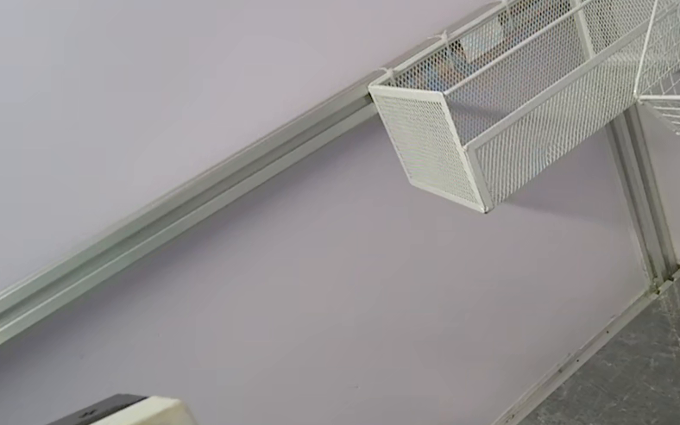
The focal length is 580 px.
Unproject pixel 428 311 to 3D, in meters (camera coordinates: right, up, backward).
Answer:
(0.102, -0.104, -0.638)

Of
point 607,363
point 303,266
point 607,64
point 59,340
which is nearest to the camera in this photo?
point 607,64

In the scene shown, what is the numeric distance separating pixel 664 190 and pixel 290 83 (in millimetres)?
486

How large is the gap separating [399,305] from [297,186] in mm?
160

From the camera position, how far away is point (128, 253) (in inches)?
20.61

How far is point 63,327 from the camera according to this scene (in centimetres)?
53.5

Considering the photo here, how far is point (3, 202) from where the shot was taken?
0.515m

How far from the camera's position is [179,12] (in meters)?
0.544

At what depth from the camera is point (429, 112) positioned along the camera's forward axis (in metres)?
0.487

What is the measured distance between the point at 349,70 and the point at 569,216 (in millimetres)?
317

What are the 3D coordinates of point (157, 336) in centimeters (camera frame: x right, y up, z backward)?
(-15.5, -10.6, -55.6)

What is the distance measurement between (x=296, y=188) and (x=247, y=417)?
0.215 meters

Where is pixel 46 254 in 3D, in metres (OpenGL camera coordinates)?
(-0.224, -0.036, -0.524)

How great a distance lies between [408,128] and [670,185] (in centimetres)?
38.7

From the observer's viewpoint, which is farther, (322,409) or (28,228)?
(322,409)

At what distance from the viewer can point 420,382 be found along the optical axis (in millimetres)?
641

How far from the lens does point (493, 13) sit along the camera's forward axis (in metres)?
0.615

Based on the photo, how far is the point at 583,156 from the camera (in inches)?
27.19

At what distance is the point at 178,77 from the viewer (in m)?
0.547

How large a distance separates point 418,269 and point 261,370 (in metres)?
0.190

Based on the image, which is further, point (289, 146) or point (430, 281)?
point (430, 281)

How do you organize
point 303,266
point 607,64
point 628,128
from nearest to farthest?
point 607,64
point 303,266
point 628,128
